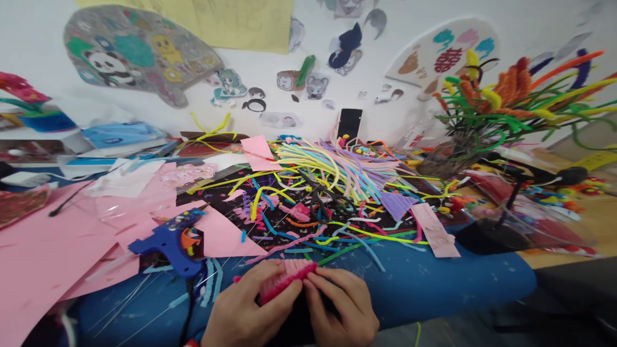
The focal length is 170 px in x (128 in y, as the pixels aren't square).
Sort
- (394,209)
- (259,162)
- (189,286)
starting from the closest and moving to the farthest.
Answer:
(189,286), (394,209), (259,162)

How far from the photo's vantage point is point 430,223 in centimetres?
33.9

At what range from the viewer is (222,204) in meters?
0.328

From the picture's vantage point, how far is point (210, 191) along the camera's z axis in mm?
354

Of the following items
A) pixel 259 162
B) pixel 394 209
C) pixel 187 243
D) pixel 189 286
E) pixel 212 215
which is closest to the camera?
pixel 189 286

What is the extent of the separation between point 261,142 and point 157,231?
0.376 m

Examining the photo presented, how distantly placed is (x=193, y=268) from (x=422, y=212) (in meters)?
0.421

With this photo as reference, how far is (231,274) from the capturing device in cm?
22.7

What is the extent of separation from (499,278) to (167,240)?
0.546m

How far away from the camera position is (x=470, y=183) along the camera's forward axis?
589 mm

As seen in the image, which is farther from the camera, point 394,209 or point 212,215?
point 394,209

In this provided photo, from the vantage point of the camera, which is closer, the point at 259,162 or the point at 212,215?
the point at 212,215

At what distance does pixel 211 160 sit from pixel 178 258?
0.993 feet

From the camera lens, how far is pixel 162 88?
1.404 feet

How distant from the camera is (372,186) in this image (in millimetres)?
389

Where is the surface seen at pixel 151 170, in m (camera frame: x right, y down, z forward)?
(-0.360, -0.011, 0.359)

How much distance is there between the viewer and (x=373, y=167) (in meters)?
0.458

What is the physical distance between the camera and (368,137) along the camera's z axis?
2.357ft

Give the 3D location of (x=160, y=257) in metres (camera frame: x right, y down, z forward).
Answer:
(-0.214, 0.162, 0.219)

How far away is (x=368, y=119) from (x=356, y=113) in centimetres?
7.3

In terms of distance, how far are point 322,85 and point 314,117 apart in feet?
0.392

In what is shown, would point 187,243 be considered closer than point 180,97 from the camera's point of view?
Yes

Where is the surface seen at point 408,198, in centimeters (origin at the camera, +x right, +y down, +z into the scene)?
(22.0, 7.5, 38.7)
